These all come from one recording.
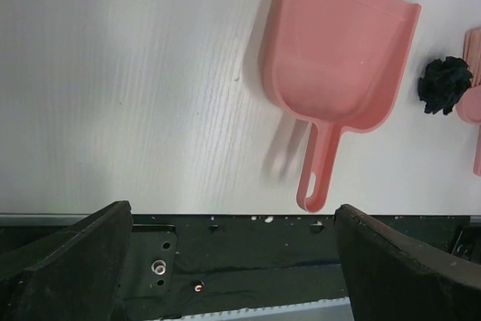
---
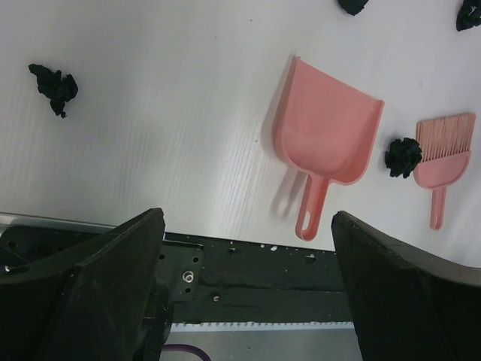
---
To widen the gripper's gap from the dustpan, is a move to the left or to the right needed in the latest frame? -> Left
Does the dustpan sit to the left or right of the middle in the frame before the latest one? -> Right
